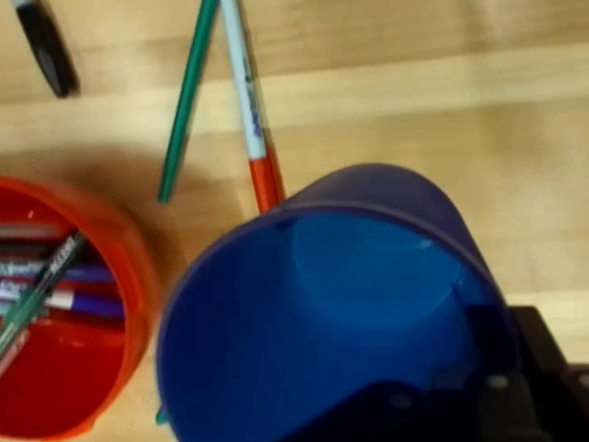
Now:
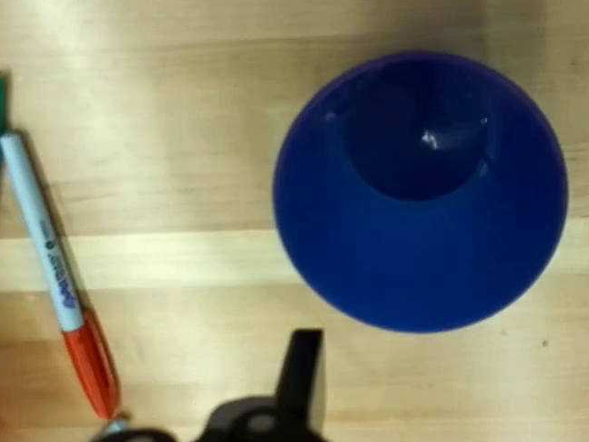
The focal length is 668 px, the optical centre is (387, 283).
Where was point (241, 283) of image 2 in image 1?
[399, 113]
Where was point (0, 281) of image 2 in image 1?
[202, 122]
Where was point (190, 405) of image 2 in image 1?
hidden
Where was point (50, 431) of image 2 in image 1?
hidden
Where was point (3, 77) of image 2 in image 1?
out of view
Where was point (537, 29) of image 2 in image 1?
out of view
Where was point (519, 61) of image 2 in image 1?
out of view
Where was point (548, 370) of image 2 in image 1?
out of view
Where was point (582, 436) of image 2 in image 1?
out of view
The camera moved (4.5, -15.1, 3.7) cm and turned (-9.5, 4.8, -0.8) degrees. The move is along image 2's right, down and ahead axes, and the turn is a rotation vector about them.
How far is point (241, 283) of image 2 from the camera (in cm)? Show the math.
In image 1: (399, 113)
Lens distortion: small
Corrected for the turn = (399, 113) rotated by (9.5, -4.8, 0.8) degrees = (345, -12)
Disparity in y = -12 - 283 = -295 px
Pixels from centre = -12 - 283 = -295 px
Depth = (focal length * move down - pixels from centre * move ahead) / disparity = (668 * (-15.1) - (-295) * 3.7) / (-295) = (-10086.8 - (-1091.5)) / (-295) = -8995.3 / (-295) = 30.5 cm
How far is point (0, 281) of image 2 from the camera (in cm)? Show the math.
In image 1: (202, 122)
Lens distortion: small
Corrected for the turn = (202, 122) rotated by (9.5, -4.8, 0.8) degrees = (131, -11)
Disparity in y = -11 - 281 = -292 px
Pixels from centre = -11 - 283 = -294 px
Depth = (focal length * move down - pixels from centre * move ahead) / disparity = (668 * (-15.1) - (-294) * 3.7) / (-292) = (-10086.8 - (-1087.8)) / (-292) = -8999 / (-292) = 30.8 cm
